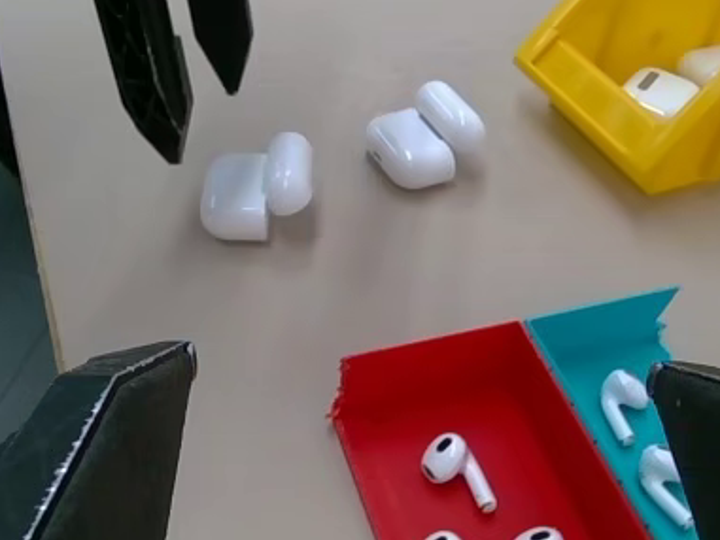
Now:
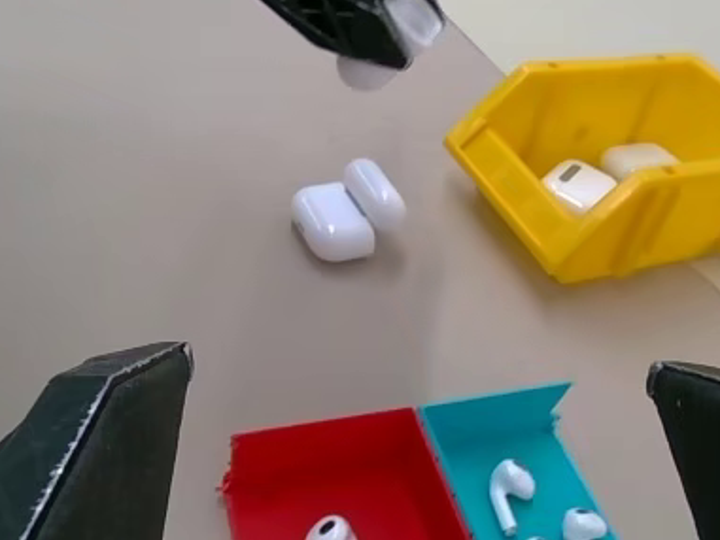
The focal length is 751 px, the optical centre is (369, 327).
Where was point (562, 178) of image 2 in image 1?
[640, 86]
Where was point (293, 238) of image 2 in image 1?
[371, 169]
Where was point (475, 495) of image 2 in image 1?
[591, 405]
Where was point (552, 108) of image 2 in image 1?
[626, 13]
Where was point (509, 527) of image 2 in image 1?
[626, 437]
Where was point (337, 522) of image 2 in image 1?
[453, 439]
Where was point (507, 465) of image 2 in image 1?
[618, 375]
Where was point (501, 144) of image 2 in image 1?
[576, 55]
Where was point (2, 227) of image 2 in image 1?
[84, 179]
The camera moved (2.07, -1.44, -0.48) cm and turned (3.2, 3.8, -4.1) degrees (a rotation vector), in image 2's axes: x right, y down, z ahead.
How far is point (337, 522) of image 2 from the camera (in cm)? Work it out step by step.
Match in image 1: (453, 439)
Lens distortion: small
Corrected for the turn = (453, 439) rotated by (-3.2, -3.8, 4.1) degrees = (394, 486)
Shift in x = 394 - 337 = 57 px
Pixels from centre = 394 - 369 = 25 px
Depth = (focal length * move right - pixels from centre * move ahead) / shift = (751 * 2.07 - 25 * (-0.48)) / 57 = (1554.57 - (-12)) / 57 = 1566.57 / 57 = 27.5 cm
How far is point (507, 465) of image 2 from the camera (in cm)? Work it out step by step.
Match in image 1: (618, 375)
Lens distortion: small
Corrected for the turn = (618, 375) rotated by (-3.2, -3.8, 4.1) degrees = (560, 432)
Shift in x = 560 - 507 = 53 px
Pixels from centre = 560 - 369 = 191 px
Depth = (focal length * move right - pixels from centre * move ahead) / shift = (751 * 2.07 - 191 * (-0.48)) / 53 = (1554.57 - (-91.68)) / 53 = 1646.25 / 53 = 31.1 cm
